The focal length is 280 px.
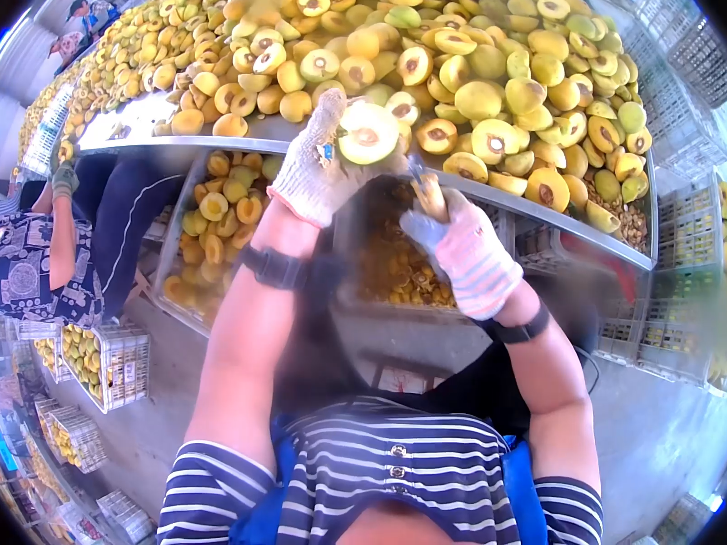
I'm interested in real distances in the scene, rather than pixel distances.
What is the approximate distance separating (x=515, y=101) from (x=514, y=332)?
307 millimetres

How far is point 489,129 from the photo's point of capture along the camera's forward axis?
0.319m

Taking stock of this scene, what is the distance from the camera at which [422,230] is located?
10.21 inches

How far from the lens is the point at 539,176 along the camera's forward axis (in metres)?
0.334

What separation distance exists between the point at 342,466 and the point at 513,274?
24.1 cm

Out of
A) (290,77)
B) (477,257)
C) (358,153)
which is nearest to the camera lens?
(477,257)

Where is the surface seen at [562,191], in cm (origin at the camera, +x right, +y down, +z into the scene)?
(29.5, -11.9, 32.2)

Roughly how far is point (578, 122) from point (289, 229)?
18.98 inches

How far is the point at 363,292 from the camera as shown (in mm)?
741

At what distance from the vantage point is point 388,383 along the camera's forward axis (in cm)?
72.4

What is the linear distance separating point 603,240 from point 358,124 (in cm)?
40.5

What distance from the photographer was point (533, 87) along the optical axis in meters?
0.264

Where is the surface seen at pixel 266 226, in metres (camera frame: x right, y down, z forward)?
(-0.099, -0.047, 0.273)

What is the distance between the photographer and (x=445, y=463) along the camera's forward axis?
0.211 m

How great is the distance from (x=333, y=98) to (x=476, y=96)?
0.705 ft

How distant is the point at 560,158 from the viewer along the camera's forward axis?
0.336 meters

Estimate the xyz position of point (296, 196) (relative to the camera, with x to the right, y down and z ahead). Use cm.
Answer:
(-6.5, -7.4, 26.0)

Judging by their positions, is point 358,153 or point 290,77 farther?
point 290,77

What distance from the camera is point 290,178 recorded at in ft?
0.832

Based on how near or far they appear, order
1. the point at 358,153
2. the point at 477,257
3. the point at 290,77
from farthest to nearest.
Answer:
1. the point at 290,77
2. the point at 358,153
3. the point at 477,257

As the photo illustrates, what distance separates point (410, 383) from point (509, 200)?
58.4 cm

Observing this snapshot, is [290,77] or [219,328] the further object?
[290,77]
